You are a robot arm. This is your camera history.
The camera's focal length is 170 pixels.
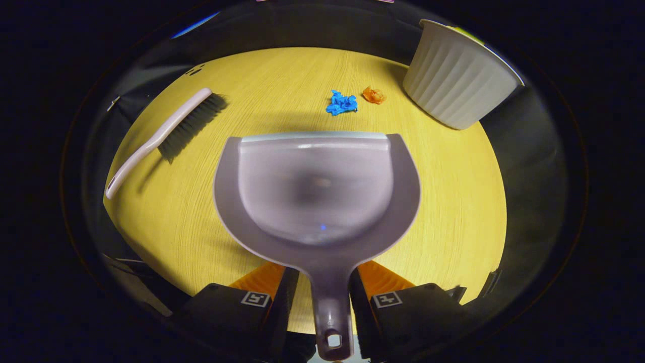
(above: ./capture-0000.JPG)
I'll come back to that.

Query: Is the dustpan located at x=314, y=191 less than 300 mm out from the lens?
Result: Yes.
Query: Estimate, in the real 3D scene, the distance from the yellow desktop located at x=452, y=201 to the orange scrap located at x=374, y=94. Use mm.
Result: 239
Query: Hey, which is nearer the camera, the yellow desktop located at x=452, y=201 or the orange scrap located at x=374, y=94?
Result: yellow desktop
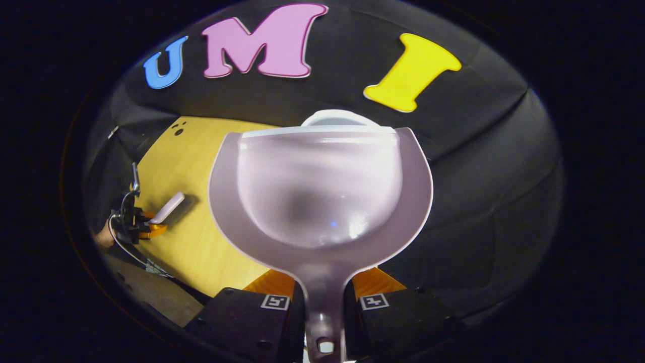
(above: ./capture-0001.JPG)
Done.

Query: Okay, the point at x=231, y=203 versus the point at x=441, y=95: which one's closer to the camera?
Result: point at x=231, y=203
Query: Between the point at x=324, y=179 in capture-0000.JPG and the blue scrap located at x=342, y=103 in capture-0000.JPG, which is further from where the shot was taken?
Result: blue scrap located at x=342, y=103 in capture-0000.JPG
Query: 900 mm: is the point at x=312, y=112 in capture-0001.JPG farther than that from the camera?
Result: No.
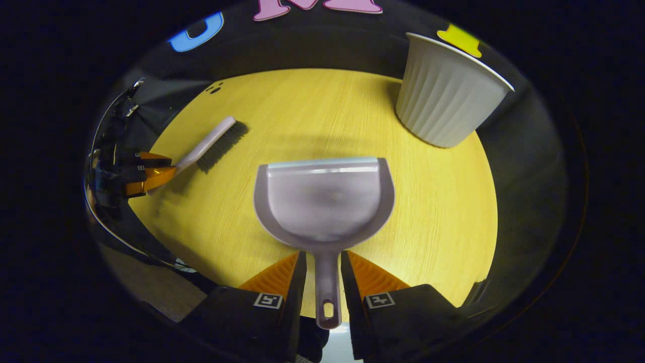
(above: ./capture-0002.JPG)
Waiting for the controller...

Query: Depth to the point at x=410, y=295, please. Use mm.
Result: 61
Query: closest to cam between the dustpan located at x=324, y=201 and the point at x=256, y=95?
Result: dustpan located at x=324, y=201
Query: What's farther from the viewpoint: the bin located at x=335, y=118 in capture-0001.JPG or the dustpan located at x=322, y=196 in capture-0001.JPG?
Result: bin
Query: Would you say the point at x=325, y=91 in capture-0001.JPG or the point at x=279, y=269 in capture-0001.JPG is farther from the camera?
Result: point at x=325, y=91 in capture-0001.JPG
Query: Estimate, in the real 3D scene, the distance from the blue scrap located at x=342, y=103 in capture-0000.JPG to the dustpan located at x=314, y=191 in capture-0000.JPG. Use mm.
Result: 159
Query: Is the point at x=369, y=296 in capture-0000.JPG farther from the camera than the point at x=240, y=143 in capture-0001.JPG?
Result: No.
